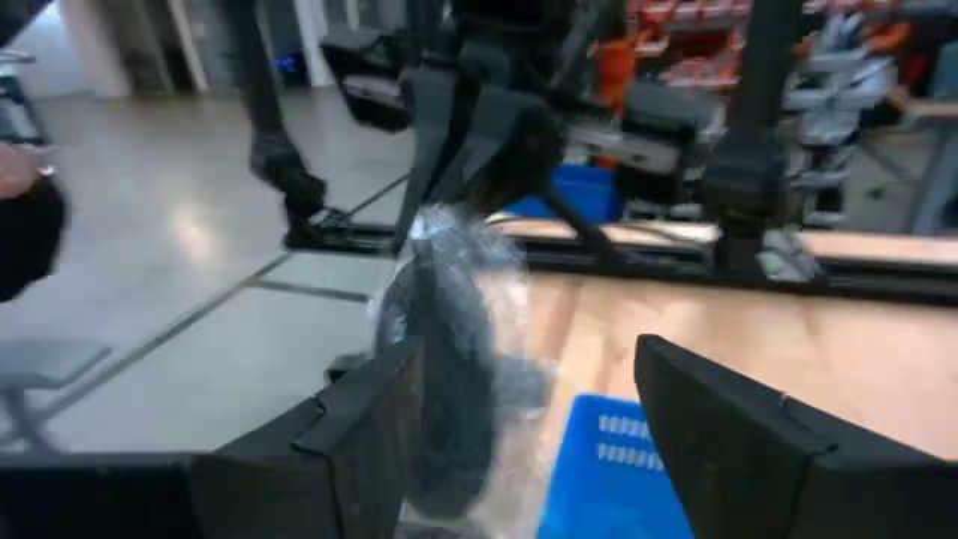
The blue basket located at <614, 500> sideways from the fingers: how far?
Answer:
Right 0.082m
What forward distance along the gripper's axis separates the fingertips from the blue basket located at <614, 500>?
Answer:
0.163m
